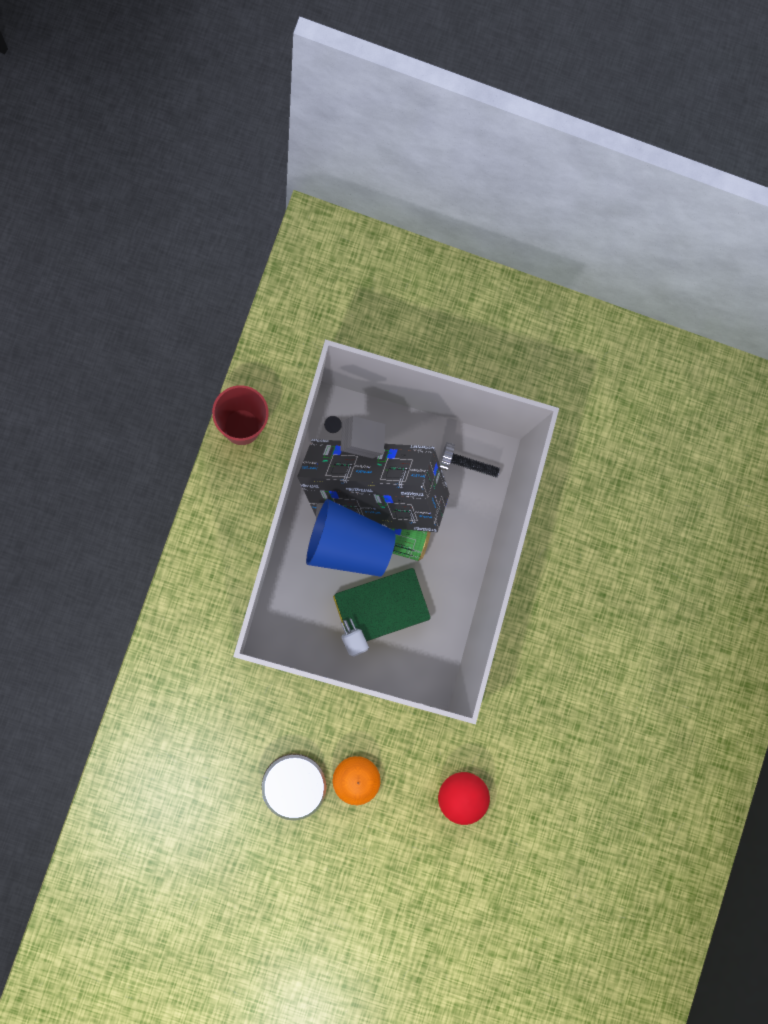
What's the depth to the box at pixel (x=378, y=483)? Reply in plain English. Depth: 165 centimetres.
How far from the camera would you say the bolt at pixel (x=465, y=462) is? Reply in plain English. About 182 centimetres from the camera.
Given the point at (x=544, y=113) and the point at (x=329, y=656), return the one closer to the camera. Reply in plain English. the point at (x=544, y=113)
Length of the straight line joining the bolt at pixel (x=465, y=462) and the block at pixel (x=362, y=437)? Reply in plain English. About 23 centimetres.
Need depth of the block at pixel (x=362, y=437) from the camera. Reply in plain English. 165 centimetres, roughly.
